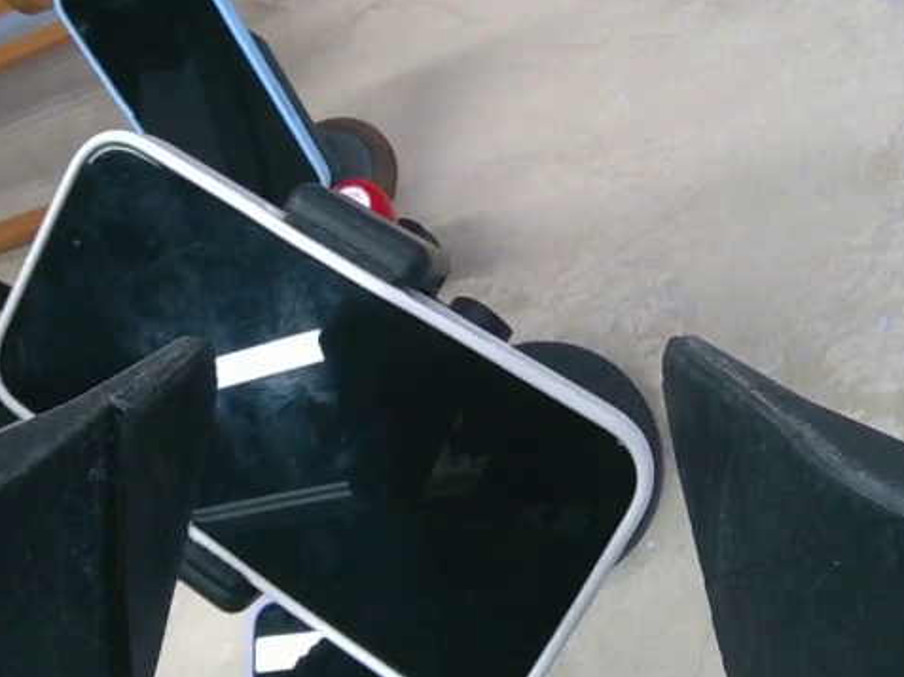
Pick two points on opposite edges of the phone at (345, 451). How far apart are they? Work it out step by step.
Real size ~ 15.0 cm
Endpoints: (25, 260), (589, 598)
Size in the image = sqrt((589 - 25)**2 + (598 - 260)**2) = 658 px
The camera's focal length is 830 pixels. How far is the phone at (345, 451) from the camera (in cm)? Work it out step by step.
Depth = focal length * real size / size in the image = 830 * 15.0 / 658 = 18.9 cm
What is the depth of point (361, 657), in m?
0.177
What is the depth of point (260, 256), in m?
0.181
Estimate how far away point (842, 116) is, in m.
0.400
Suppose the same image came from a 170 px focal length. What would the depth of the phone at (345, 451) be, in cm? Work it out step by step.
Depth = focal length * real size / size in the image = 170 * 15.0 / 658 = 3.9 cm
